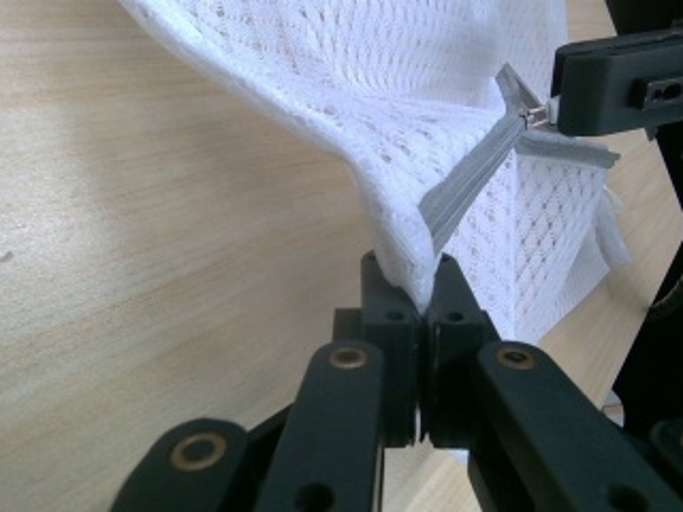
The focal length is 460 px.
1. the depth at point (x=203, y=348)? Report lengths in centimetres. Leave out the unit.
10.9
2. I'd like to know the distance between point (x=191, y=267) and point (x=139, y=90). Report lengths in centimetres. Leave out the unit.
4.4
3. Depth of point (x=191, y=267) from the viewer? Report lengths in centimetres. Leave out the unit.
11.1
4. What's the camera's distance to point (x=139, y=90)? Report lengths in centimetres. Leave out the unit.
11.2
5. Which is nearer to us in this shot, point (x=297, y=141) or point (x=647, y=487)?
point (x=647, y=487)
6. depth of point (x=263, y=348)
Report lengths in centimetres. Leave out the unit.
11.9
